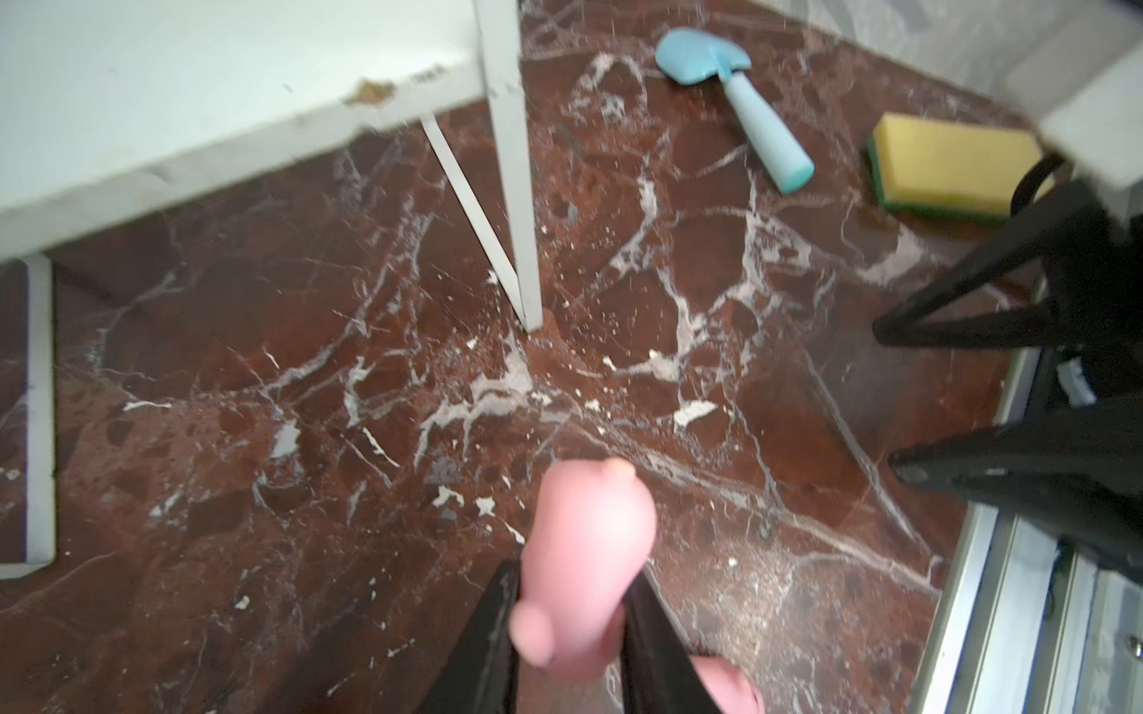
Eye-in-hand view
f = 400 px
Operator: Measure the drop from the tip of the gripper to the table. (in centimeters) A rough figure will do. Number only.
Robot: 13
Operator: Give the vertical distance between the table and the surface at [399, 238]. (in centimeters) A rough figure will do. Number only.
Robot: 0
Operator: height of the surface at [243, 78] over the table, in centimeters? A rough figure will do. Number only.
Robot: 16
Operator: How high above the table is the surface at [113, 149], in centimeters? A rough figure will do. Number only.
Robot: 16
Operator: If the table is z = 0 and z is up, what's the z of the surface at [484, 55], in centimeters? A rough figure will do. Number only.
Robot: 17
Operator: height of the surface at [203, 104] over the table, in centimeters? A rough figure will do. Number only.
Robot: 16
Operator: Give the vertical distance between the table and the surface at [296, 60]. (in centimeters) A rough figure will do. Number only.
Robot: 16
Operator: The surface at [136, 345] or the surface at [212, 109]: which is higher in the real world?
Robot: surface at [212, 109]
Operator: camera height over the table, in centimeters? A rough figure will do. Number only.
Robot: 24
